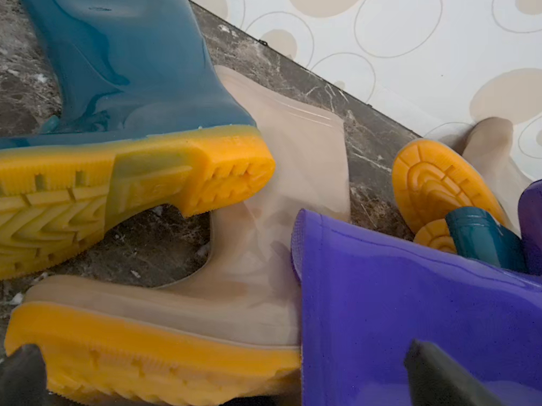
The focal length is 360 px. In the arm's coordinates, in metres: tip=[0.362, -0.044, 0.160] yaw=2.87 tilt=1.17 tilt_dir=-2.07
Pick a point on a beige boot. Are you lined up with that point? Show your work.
Beige boot: pixel (247, 284)
Where the gripper would land if it went straight down: (115, 404)
Offset right in the image ≈ 0.067 m
Offset up in the image ≈ 0.060 m
Image right, in the arm's axes = (cos(yaw), sin(yaw)) = (cos(2.87), sin(2.87)) = (-0.963, 0.268)
Image up, in the arm's axes = (-sin(yaw), cos(yaw)) = (-0.268, -0.963)
Move = offset right * image right + offset up * image up = 0.067 * (-0.963, 0.268) + 0.060 * (-0.268, -0.963) = (-0.081, -0.040) m
Goal = tip + move = (0.362, -0.044) + (-0.081, -0.040) = (0.281, -0.084) m
Distance to move = sqrt((-0.081)^2 + (-0.040)^2) = 0.090 m
Lined up (within 0.02 m)? 0.090 >= 0.02, so no
